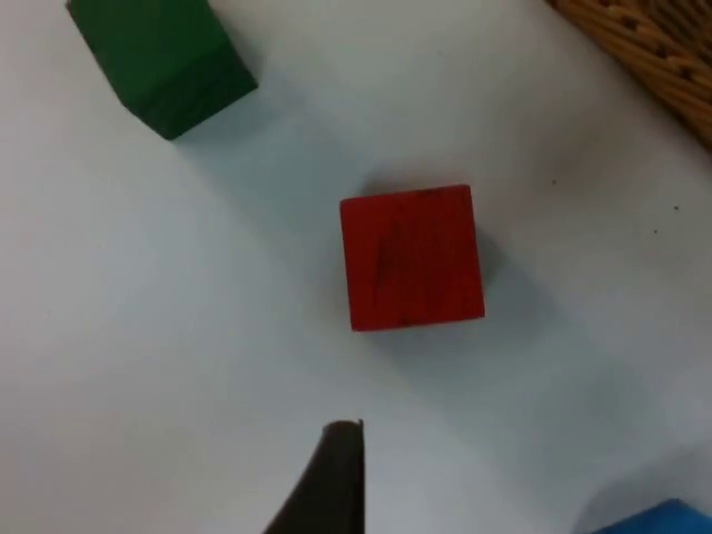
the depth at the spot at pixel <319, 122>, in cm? 30.0 centimeters
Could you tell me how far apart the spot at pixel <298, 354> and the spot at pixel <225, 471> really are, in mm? 58 millimeters
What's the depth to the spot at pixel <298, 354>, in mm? 292 millimeters
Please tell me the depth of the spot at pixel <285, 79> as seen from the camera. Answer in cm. 30.3 centimeters
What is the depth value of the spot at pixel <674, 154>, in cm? 28.8 centimeters
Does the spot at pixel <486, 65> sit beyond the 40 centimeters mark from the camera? no
